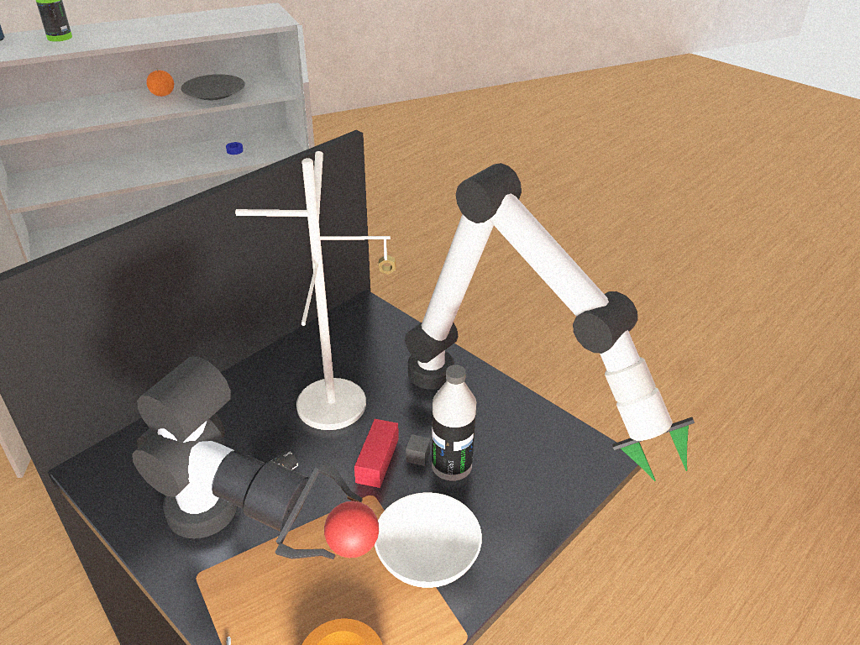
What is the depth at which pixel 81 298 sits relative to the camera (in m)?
1.156

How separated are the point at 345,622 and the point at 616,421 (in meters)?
1.543

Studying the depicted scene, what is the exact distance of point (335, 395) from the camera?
4.526ft

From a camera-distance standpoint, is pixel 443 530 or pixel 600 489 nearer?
pixel 443 530

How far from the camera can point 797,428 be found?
235.4 centimetres

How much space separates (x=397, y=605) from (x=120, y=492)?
495 millimetres

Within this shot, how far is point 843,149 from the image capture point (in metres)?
3.899

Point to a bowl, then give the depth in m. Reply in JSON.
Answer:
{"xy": [427, 539], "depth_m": 1.151}

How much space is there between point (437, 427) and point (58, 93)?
1.730 metres

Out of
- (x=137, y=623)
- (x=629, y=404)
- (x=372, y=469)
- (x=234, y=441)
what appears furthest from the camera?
(x=137, y=623)

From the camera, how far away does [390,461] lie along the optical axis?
50.22 inches

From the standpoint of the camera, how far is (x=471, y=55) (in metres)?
4.347

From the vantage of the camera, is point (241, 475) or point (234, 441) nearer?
point (241, 475)

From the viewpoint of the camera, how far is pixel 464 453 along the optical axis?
121.1 centimetres

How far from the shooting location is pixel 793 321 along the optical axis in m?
2.777

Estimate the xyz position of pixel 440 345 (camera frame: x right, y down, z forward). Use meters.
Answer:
(0.019, 0.042, 1.361)

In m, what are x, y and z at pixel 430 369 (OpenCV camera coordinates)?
(0.001, 0.088, 1.404)

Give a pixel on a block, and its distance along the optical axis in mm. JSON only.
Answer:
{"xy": [376, 453], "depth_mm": 1236}

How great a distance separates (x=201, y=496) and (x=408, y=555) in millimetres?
323
